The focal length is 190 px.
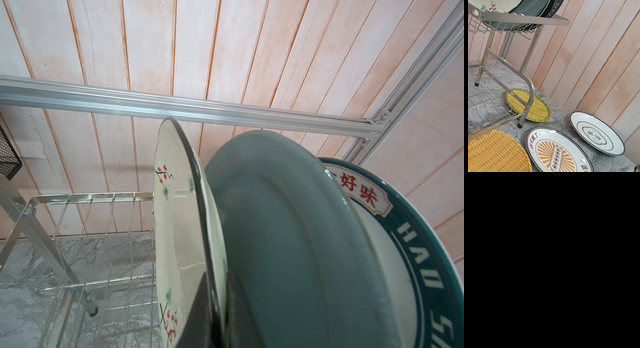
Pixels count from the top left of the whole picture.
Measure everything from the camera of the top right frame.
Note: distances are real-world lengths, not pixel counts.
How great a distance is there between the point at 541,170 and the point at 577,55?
51.7 centimetres

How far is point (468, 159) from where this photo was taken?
0.391m

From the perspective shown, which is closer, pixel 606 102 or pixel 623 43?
pixel 623 43

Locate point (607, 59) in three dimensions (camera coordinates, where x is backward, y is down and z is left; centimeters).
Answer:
(-83.9, -9.7, -18.3)

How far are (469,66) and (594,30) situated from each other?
512 mm

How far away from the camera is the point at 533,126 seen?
25.69 inches

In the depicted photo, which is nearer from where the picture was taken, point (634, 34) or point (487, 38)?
point (634, 34)

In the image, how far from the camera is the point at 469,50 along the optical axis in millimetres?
792

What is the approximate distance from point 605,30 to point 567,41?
0.143 m

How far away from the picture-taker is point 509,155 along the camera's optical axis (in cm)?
47.6

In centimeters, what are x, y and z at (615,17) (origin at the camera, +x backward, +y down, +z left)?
(-80.4, -23.6, -20.2)

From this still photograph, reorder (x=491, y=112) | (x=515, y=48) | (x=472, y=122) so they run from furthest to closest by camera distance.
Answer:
1. (x=515, y=48)
2. (x=491, y=112)
3. (x=472, y=122)

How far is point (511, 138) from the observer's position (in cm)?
51.5

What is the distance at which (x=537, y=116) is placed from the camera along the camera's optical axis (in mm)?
688

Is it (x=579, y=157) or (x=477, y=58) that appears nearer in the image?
(x=579, y=157)

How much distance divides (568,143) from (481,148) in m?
0.293

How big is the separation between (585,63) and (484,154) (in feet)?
1.882

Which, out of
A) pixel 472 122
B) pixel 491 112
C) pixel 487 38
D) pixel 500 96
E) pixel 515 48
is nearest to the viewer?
pixel 472 122

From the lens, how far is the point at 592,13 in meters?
0.830

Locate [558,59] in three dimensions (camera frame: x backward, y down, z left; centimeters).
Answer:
(-91.3, -11.4, -1.1)

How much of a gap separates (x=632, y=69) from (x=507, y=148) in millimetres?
541

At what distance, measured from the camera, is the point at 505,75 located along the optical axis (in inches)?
33.57

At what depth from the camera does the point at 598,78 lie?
0.862 metres
